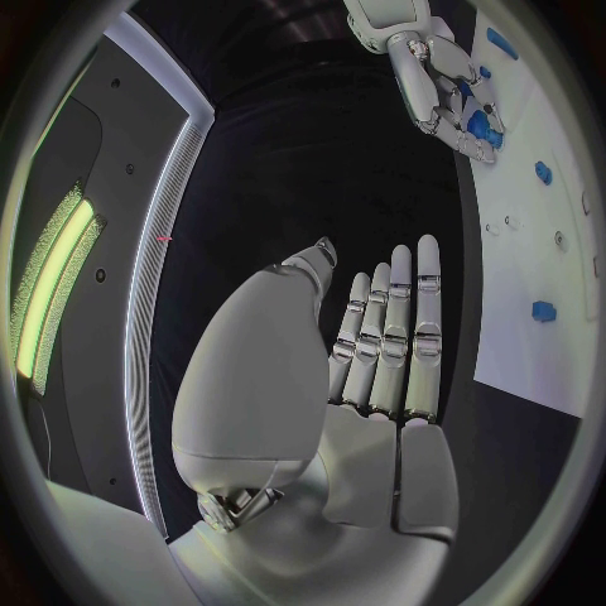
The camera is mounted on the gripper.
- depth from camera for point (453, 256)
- 45.0 cm
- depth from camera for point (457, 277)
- 43.4 cm
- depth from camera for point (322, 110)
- 76.2 cm
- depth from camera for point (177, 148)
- 99.4 cm
